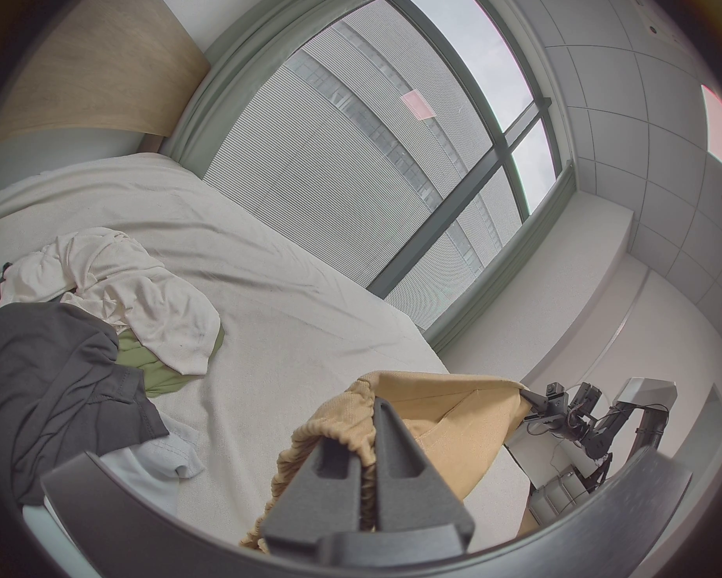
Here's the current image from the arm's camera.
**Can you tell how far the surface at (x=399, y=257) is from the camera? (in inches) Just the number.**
58.5

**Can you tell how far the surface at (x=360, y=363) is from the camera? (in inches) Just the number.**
21.8

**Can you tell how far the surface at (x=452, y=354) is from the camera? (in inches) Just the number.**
74.6

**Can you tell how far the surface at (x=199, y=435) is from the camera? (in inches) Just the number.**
6.4

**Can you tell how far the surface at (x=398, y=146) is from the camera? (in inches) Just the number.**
42.7

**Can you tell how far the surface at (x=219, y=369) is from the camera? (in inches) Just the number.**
10.0

